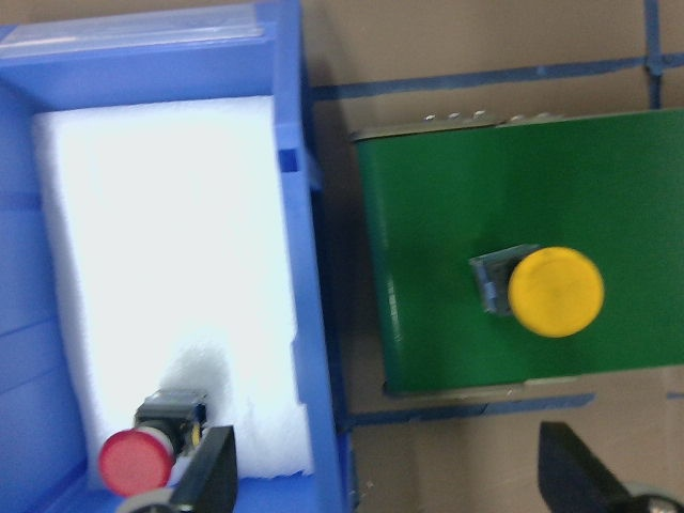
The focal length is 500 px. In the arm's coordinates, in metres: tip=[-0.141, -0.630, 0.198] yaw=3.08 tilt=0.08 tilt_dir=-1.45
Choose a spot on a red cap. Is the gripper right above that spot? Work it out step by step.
Red cap: at (136, 464)
Spot straight below the gripper: (368, 326)
Gap right in the image ≈ -0.126 m
Gap up in the image ≈ -0.053 m
Image right, in the arm's axes = (cos(yaw), sin(yaw)) = (cos(3.08), sin(3.08)) = (-0.998, 0.062)
Image up, in the arm's axes = (-sin(yaw), cos(yaw)) = (-0.062, -0.998)
Move = gap right × image right + gap up × image up = -0.126 × (-0.998, 0.062) + (-0.053) × (-0.062, -0.998) = (0.129, 0.045) m
Target = tip + move = (-0.141, -0.630) + (0.129, 0.045) = (-0.012, -0.585) m
Distance to move = √(0.129² + 0.045²) = 0.137 m
Lined up (within 0.02 m)? 0.137 ≥ 0.02, so no
